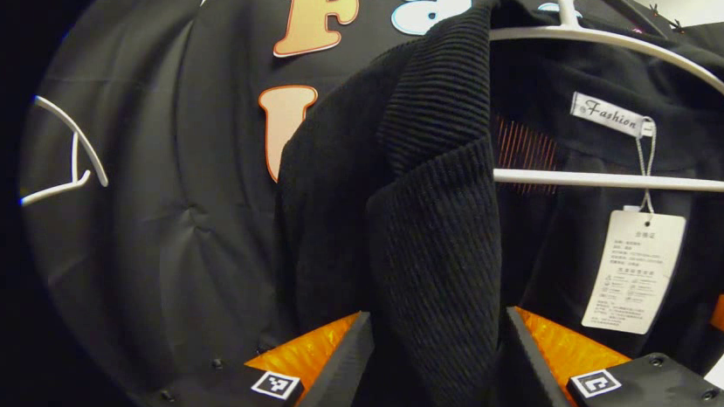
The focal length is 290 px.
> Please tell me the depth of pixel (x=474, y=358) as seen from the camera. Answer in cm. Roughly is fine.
10 cm, roughly.
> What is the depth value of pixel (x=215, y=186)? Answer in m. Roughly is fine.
0.74 m from the camera.
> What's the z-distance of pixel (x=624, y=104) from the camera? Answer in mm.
95 mm, roughly.
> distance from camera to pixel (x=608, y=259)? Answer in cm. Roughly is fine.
Estimated at 11 cm.
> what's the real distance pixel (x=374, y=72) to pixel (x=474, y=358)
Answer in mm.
185 mm
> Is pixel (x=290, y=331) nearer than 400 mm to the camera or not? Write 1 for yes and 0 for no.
1
